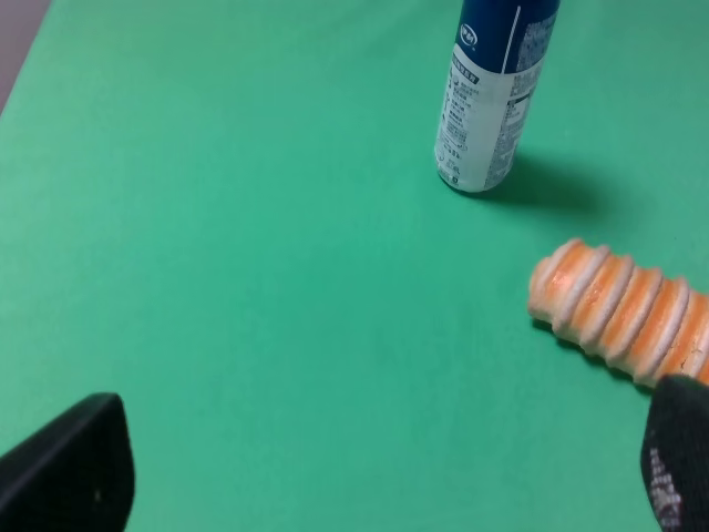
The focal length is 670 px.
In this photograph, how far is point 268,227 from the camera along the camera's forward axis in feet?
1.366

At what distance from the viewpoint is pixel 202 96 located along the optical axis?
0.472 metres

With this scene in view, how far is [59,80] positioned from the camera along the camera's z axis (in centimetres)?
47.5

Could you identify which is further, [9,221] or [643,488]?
[9,221]

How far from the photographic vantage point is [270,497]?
333 mm

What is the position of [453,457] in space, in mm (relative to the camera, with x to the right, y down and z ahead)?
(48, 96, 346)

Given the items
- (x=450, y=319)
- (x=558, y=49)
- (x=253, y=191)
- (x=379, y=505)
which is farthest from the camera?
(x=558, y=49)

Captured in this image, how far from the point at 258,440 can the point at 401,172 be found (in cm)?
19.5

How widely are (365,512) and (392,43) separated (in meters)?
0.336

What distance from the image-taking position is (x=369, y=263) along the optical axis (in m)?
0.405

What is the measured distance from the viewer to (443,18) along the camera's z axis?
519 mm

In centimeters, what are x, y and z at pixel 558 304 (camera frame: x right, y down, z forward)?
(10.6, 1.8, 36.0)

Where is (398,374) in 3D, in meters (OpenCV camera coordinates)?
(0.021, 0.057, 0.369)

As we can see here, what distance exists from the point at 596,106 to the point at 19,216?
1.274 feet

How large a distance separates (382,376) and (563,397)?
98mm

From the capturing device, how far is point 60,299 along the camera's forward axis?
387 mm

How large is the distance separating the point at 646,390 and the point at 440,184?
0.173 meters

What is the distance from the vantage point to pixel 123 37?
500mm

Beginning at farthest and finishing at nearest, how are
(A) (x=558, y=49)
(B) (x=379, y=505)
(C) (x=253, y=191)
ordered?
(A) (x=558, y=49), (C) (x=253, y=191), (B) (x=379, y=505)

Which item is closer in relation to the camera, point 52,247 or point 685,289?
point 685,289

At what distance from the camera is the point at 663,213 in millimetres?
430

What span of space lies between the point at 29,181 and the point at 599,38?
0.416m

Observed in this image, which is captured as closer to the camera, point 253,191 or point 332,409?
point 332,409
